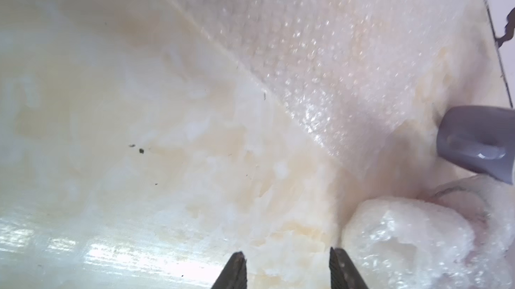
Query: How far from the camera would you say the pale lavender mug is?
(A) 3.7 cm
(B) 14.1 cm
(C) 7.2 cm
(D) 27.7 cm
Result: D
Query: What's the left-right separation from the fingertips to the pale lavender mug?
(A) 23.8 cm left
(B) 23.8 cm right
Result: B
